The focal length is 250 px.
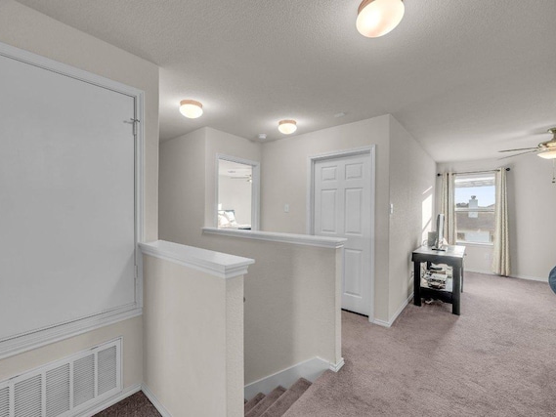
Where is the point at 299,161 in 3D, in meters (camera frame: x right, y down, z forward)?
(0.31, -0.69, 3.68)

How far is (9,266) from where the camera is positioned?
1.23 meters

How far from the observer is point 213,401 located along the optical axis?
120 cm

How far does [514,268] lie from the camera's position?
5.04 m

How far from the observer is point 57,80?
4.54ft

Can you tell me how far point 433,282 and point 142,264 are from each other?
12.1 feet

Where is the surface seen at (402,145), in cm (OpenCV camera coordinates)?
(159, -82, 328)

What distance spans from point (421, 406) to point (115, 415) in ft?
6.45

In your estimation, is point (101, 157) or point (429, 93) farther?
point (429, 93)

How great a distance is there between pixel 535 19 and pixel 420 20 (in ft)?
2.08

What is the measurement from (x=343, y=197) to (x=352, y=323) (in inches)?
60.7

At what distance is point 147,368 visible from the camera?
1693mm

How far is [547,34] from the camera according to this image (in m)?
1.61

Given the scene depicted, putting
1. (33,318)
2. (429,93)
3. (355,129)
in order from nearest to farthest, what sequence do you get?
1. (33,318)
2. (429,93)
3. (355,129)

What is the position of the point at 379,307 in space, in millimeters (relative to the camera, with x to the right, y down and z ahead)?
(1166, 1145, 2925)

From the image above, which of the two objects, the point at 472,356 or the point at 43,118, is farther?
the point at 472,356

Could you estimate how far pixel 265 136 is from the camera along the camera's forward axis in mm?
3706

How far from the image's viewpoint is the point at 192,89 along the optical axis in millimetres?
2273

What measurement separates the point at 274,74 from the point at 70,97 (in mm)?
1427

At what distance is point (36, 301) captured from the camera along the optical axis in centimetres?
132

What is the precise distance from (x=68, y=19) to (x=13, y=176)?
0.97 metres

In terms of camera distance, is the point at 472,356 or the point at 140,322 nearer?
the point at 140,322

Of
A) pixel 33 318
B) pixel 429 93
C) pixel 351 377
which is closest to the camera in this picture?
pixel 33 318
